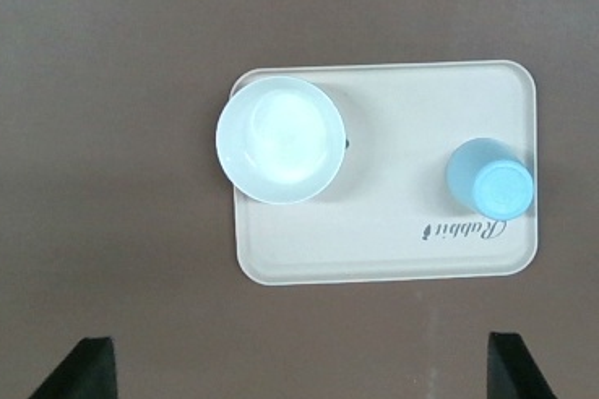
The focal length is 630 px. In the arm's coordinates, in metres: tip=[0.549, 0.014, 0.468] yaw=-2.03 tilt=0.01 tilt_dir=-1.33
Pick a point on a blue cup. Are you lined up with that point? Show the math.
Blue cup: pixel (489, 179)
Where the gripper would land: (332, 136)
Gap right in the picture ~ 0.137 m
Gap up in the picture ~ -0.035 m
Picture right, in the arm's axes = (cos(yaw), sin(yaw)) = (cos(-2.03), sin(-2.03)) = (-0.443, -0.896)
Picture up, in the arm's axes = (-sin(yaw), cos(yaw)) = (0.896, -0.443)
Move = gap right * picture right + gap up * picture up = 0.137 * (-0.443, -0.896) + (-0.035) * (0.896, -0.443) = (-0.092, -0.107) m
New position = tip + move = (0.549, 0.014) + (-0.092, -0.107) = (0.457, -0.093) m
Distance to move = sqrt((-0.092)**2 + (-0.107)**2) = 0.141 m
Lined up (within 0.02 m)? 0.141 >= 0.02, so no
